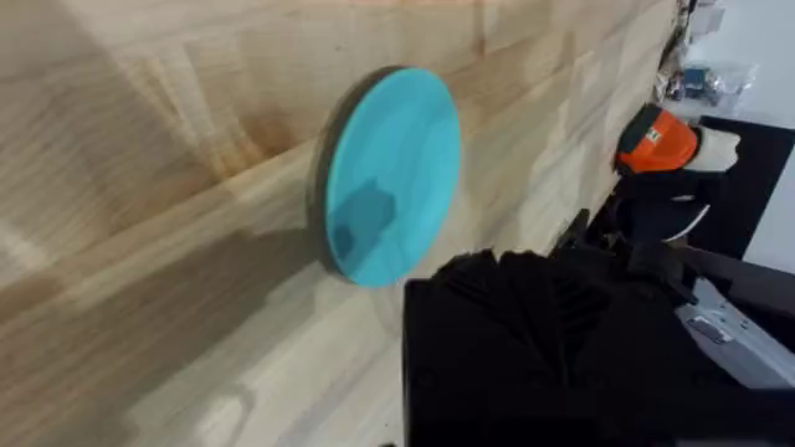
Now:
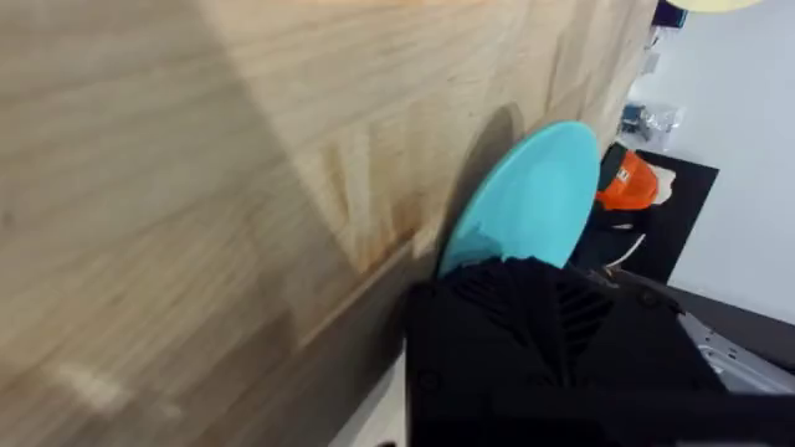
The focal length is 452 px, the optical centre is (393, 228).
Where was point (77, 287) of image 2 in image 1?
out of view
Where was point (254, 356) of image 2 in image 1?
[95, 215]
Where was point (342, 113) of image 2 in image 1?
[143, 31]
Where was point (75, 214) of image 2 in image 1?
out of view
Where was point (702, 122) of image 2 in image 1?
[774, 78]
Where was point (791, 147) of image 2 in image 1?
out of view
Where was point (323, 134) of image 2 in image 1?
[125, 46]
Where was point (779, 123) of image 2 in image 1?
out of view
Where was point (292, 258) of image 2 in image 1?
[118, 142]
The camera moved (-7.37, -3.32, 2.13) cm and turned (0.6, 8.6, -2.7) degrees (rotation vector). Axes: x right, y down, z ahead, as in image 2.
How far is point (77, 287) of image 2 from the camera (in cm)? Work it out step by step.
Match in image 1: out of view, so can't triangulate
Depth ≈ 5.6 cm
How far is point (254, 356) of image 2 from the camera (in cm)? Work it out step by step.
Match in image 1: (95, 215)
Lens distortion: small
Without the rotation = (95, 215) rotated by (-0.6, -8.6, 2.7) degrees = (-13, 201)
Disparity in x = -13 - 254 = -267 px
Pixels from centre = -13 - 393 = -406 px
Depth = (focal length * move right - pixels from centre * move ahead) / disparity = (452 * (-7.37) - (-406) * 2.13) / (-267) = (-3331.24 - (-864.78)) / (-267) = -2466.46 / (-267) = 9.2 cm
